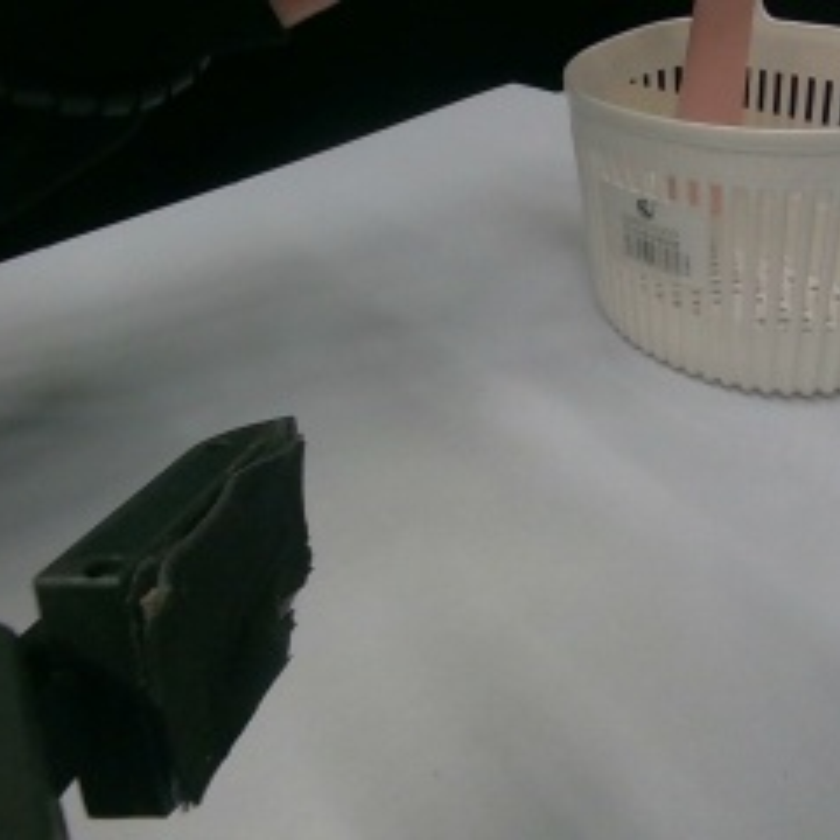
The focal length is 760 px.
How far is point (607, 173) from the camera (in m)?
0.27
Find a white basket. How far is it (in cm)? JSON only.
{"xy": [785, 225], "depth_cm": 23.6}
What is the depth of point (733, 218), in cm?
23.7
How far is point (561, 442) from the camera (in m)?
0.28
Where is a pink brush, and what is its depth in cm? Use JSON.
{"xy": [712, 92], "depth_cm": 31.9}
